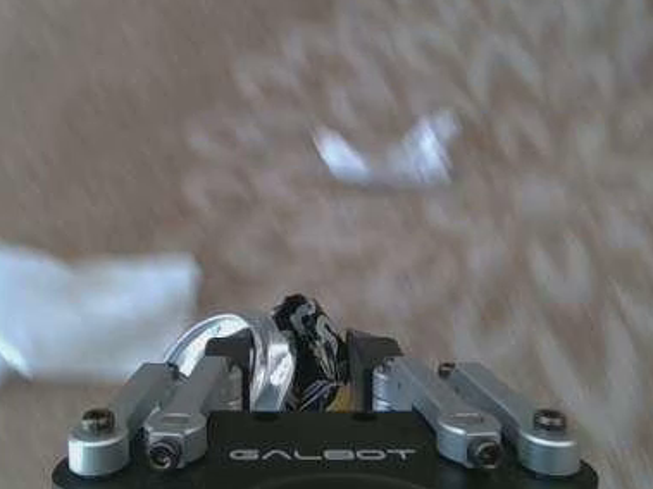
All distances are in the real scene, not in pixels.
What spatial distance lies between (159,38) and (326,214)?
0.226 m

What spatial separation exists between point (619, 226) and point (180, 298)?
24.0 cm

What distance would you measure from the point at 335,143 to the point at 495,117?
99mm

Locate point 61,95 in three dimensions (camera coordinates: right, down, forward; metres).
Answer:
(-0.209, -0.117, 0.508)

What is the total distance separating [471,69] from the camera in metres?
0.439

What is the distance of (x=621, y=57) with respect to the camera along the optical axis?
0.421m

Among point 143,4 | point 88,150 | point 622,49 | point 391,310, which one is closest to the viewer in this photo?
point 391,310

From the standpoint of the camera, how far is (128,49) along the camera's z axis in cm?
51.9

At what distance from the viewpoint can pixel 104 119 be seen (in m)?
0.484

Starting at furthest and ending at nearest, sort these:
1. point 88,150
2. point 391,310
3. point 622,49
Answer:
point 88,150, point 622,49, point 391,310

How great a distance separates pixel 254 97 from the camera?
46.5cm

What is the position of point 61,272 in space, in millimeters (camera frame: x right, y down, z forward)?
(-156, 17, 385)

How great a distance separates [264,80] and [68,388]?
9.54 inches

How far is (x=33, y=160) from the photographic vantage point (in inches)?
18.79

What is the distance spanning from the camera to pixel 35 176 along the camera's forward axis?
468mm

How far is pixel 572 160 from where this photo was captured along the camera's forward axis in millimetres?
391

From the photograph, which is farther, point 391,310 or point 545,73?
point 545,73

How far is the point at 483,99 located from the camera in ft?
1.394

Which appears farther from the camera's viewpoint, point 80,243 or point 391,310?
point 80,243

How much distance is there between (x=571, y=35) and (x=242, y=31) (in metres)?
0.231

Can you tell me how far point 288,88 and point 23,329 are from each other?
23.2 centimetres

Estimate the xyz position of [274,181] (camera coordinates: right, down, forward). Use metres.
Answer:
(-0.033, -0.040, 0.425)

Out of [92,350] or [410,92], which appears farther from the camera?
[410,92]
